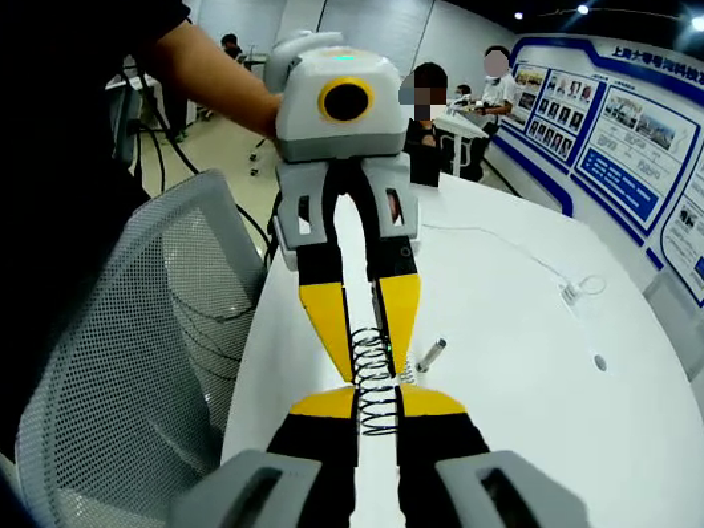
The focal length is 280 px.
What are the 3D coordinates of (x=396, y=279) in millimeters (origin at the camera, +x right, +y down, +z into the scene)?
(22, 8, 138)

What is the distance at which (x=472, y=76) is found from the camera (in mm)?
3532

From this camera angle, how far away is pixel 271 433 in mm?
227

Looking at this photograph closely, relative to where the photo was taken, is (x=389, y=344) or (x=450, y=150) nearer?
(x=389, y=344)

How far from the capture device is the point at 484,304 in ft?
1.372

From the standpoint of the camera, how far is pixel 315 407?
8.5 cm

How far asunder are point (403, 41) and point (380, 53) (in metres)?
0.421

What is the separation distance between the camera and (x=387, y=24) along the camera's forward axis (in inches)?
122.65

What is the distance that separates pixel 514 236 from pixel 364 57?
2.151 feet

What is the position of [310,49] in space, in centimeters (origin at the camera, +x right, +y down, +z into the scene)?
(-2.8, -12.6, 12.8)

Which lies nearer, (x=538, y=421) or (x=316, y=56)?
(x=316, y=56)

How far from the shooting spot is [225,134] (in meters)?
2.806

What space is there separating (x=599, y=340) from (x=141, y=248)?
75.1cm

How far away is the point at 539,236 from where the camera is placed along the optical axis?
2.183 feet

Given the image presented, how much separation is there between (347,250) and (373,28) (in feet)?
14.858

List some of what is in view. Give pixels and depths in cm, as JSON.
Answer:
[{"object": "loose metal pin", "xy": [432, 354], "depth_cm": 28.7}]

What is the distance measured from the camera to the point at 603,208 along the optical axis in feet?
5.579

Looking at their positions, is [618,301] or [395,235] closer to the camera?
[395,235]
